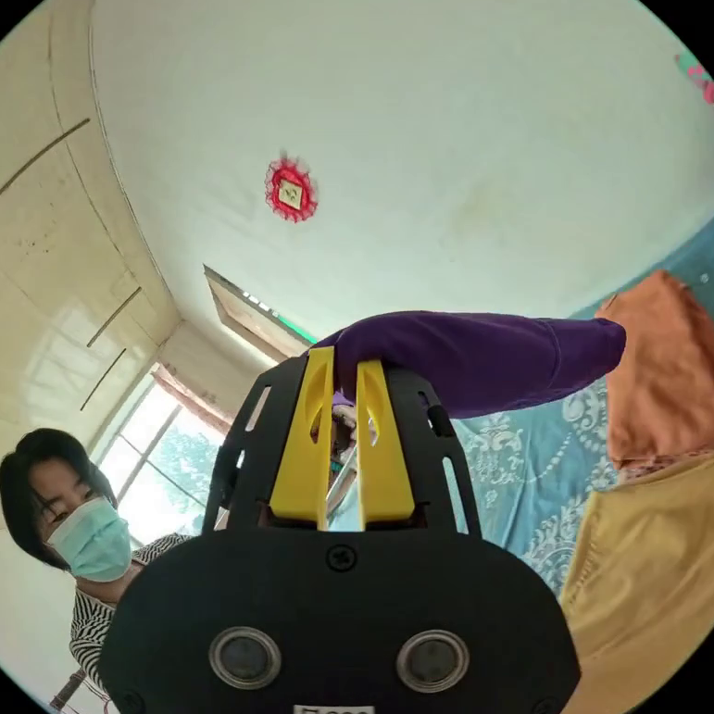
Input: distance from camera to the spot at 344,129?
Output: I'd estimate 26.6 inches.
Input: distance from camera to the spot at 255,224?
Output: I'd estimate 49.9 inches.
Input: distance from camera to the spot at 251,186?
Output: I'd estimate 41.3 inches.
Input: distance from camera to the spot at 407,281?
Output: I'd estimate 45.0 inches.
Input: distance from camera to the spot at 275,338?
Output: I'd estimate 100.8 inches.
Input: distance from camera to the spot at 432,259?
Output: I'd estimate 39.0 inches.
